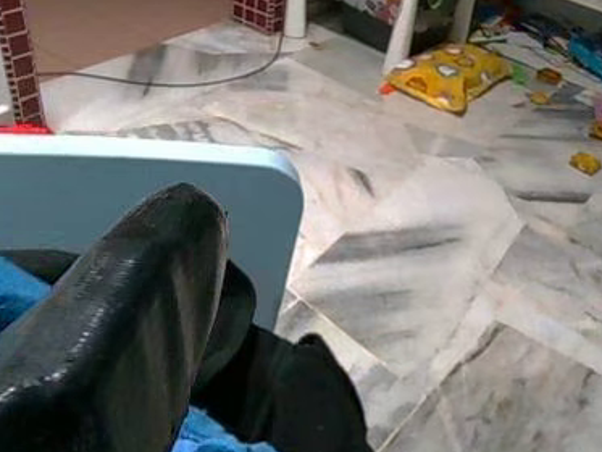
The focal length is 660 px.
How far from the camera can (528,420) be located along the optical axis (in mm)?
996

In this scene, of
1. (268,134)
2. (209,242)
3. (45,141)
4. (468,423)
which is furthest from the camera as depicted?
(268,134)

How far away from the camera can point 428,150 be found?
152.8cm

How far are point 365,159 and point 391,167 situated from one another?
0.204 feet

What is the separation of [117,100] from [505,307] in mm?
984

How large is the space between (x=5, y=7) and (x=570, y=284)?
118.8cm

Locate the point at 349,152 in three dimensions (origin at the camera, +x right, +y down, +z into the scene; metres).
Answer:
(0.114, -0.166, 1.489)

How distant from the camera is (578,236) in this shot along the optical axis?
1.346 m

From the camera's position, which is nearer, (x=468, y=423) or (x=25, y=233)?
(x=25, y=233)

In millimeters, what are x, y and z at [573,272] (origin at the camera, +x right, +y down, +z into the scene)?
(550, 94, 1258)

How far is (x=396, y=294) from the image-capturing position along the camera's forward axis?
1.176 m

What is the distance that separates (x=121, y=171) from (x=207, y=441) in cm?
22.1

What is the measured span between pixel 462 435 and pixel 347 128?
0.818 meters

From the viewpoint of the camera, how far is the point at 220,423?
1.082 feet

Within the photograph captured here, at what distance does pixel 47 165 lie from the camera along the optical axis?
43.3 cm

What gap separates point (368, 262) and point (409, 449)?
15.24 inches

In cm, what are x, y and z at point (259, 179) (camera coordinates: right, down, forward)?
(-2.8, -3.1, 45.7)

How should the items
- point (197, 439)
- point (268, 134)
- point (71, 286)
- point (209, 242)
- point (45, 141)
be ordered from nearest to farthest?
point (71, 286) < point (209, 242) < point (197, 439) < point (45, 141) < point (268, 134)

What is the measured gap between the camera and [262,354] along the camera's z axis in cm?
37.1

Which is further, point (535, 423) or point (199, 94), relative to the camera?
point (199, 94)

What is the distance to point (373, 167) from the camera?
1457mm

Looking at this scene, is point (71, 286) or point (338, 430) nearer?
point (71, 286)

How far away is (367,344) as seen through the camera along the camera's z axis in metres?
1.089
